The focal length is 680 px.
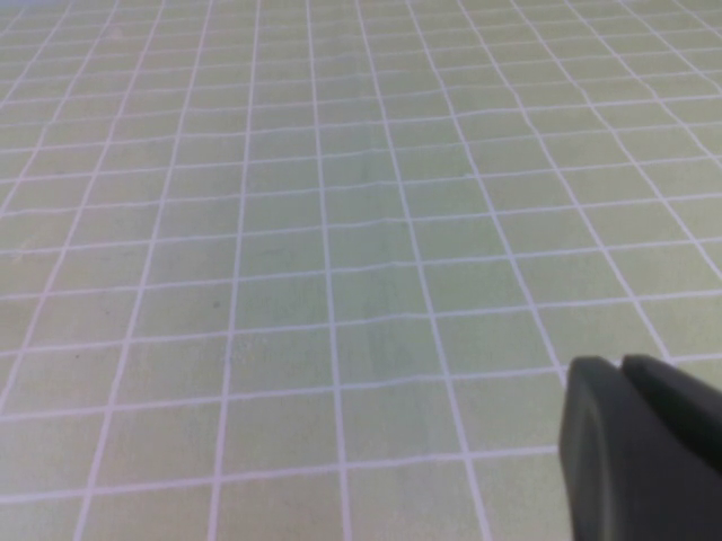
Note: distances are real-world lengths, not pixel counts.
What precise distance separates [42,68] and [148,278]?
308 mm

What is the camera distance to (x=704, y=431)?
0.089 m

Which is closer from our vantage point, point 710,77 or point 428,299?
point 428,299

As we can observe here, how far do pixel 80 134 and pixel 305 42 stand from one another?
8.27 inches

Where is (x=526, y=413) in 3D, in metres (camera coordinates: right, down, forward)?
(0.067, 0.052, 0.275)

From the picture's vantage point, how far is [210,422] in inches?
10.93

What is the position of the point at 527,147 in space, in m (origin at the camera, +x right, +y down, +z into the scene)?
(0.109, -0.088, 0.441)

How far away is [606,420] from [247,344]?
0.777 ft

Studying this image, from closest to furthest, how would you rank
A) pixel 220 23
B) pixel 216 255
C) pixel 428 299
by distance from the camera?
pixel 428 299 → pixel 216 255 → pixel 220 23

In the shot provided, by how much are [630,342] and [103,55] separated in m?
0.478

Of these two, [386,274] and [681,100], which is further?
[681,100]

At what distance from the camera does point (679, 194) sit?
1.293 feet

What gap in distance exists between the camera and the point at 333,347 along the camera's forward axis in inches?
12.07

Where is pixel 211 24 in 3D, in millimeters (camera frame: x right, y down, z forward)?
(-131, -234, 619)

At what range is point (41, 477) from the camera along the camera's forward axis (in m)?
0.262

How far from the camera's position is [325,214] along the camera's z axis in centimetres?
38.7

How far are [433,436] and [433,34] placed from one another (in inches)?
16.73

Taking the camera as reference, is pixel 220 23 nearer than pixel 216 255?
No

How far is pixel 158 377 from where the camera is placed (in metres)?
0.298

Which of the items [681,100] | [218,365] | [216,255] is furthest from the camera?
[681,100]

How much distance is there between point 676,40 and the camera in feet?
1.855

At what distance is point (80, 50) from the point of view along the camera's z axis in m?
0.583

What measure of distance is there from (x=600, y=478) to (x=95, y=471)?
0.763ft
